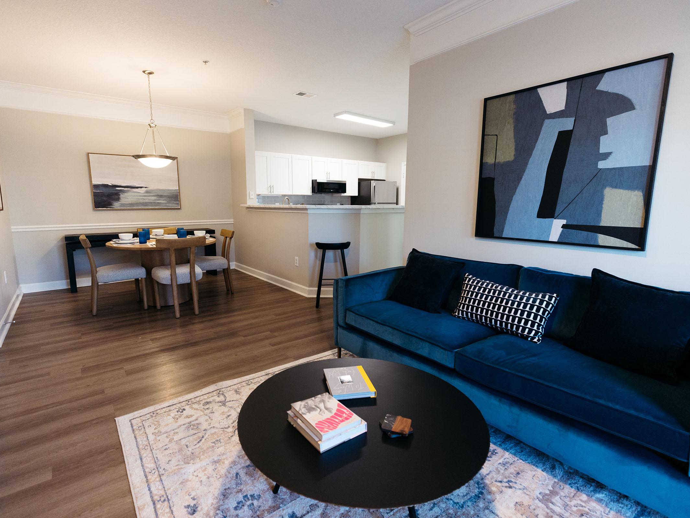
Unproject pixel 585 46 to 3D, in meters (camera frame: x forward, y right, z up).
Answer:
(2.12, 1.43, 1.26)

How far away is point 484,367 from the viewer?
179 cm

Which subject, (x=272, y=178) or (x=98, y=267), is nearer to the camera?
(x=98, y=267)

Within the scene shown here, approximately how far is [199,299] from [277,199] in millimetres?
2904

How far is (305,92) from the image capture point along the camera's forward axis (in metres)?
4.64

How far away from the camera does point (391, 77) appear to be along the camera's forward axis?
4.11 metres

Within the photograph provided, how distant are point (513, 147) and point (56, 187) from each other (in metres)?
5.57

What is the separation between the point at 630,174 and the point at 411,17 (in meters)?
1.99

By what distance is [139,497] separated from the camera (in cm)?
146

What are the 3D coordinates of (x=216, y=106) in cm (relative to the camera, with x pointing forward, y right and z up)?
(537, -197, 233)

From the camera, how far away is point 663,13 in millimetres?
1839

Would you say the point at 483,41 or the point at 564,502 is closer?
the point at 564,502

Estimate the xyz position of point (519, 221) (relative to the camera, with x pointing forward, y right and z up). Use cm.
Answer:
(250, 122, 26)

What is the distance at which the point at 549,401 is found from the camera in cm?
157

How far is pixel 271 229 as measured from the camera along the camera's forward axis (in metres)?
5.14

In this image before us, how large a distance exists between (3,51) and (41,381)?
314 centimetres

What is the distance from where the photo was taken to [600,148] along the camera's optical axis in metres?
2.08

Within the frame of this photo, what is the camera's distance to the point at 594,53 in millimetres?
2083

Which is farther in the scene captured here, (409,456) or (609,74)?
(609,74)

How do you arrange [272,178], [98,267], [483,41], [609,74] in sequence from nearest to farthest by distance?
[609,74] → [483,41] → [98,267] → [272,178]

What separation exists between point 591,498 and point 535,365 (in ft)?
1.80

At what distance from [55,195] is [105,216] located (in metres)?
0.63

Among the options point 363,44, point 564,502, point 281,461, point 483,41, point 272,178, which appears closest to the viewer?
point 281,461
